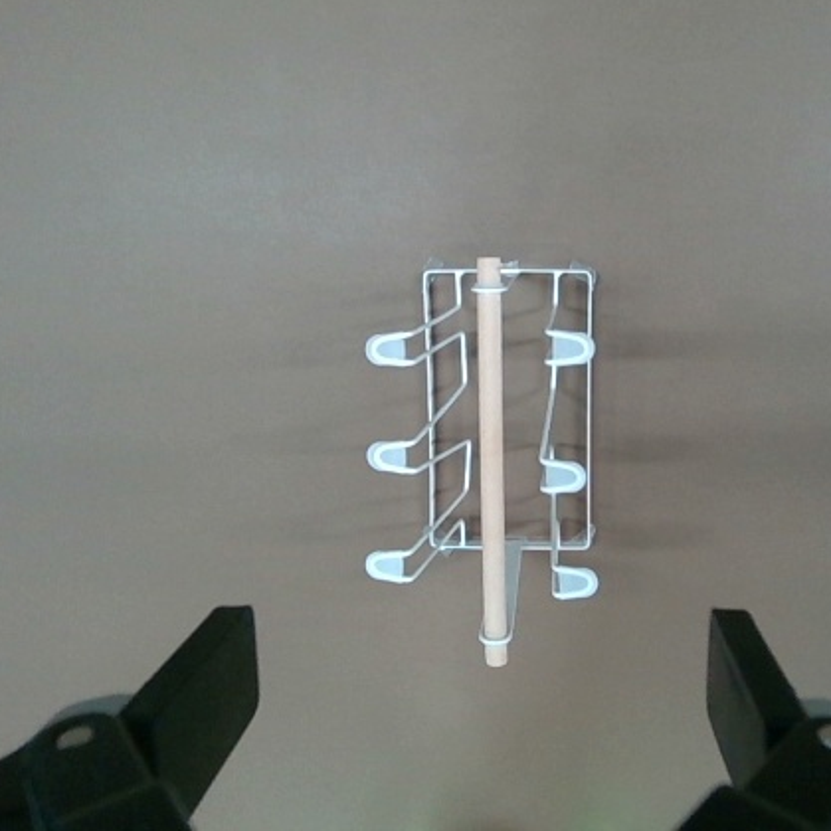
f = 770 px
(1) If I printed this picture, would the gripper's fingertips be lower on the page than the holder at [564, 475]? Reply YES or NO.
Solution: YES
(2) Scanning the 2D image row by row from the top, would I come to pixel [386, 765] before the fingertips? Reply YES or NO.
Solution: NO
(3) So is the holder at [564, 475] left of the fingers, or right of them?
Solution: right
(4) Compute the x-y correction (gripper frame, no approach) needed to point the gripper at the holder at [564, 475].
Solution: 31 millimeters right, 32 millimeters down
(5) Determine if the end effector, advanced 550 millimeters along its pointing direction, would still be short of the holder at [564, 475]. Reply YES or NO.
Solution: NO
